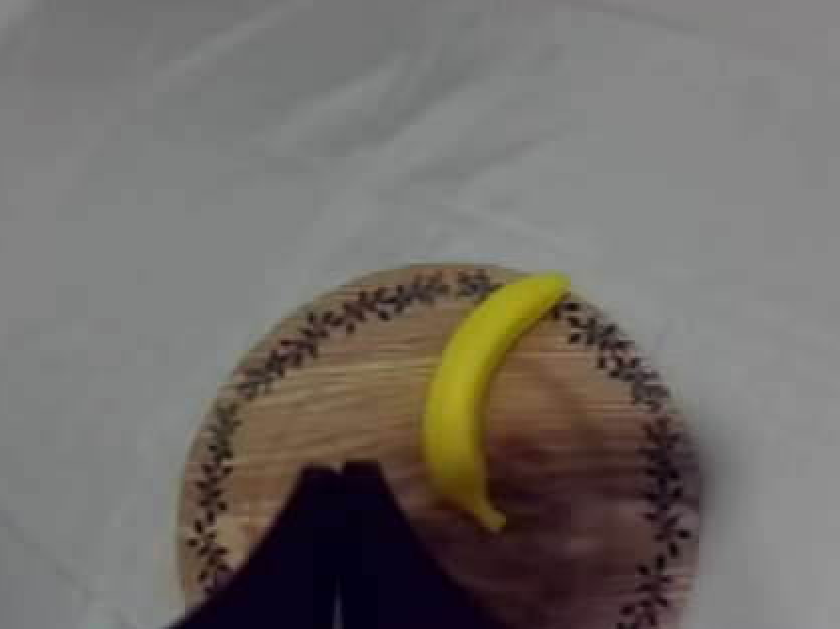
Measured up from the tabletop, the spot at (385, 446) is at 0.0 cm.
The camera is 43.9 cm above the tabletop.
